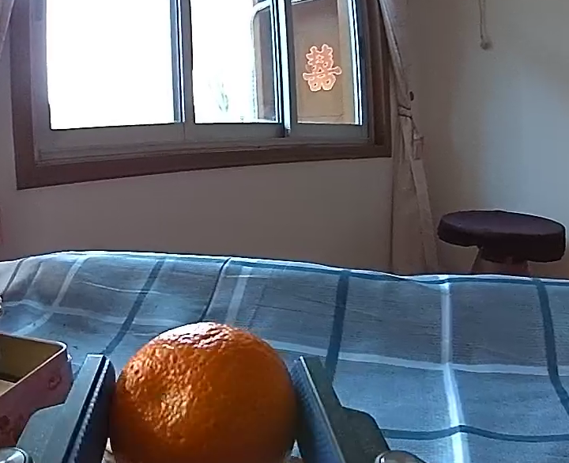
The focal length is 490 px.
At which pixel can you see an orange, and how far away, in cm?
(201,417), 9.3 cm

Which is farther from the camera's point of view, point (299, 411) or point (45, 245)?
point (45, 245)

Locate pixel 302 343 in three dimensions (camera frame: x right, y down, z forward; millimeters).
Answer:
(18, 101, 435)

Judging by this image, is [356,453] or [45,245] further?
[45,245]

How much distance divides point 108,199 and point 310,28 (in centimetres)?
132.6

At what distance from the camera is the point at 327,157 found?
2.11 metres

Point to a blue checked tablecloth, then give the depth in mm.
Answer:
(548, 457), 267 mm

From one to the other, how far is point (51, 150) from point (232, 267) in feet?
3.28

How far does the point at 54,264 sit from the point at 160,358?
0.51 metres

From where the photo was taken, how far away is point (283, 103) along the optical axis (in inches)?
78.28

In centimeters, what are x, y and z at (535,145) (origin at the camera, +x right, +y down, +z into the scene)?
(129.3, -43.2, 221.2)

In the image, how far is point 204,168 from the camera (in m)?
1.63

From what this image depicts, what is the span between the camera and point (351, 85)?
2.39m

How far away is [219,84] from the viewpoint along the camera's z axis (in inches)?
69.85

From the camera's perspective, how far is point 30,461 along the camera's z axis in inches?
2.72

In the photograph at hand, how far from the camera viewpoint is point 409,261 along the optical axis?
250.2 cm

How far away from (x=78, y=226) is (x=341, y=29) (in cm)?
168.6

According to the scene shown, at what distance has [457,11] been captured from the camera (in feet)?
7.70

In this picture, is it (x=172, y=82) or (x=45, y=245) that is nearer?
(x=45, y=245)
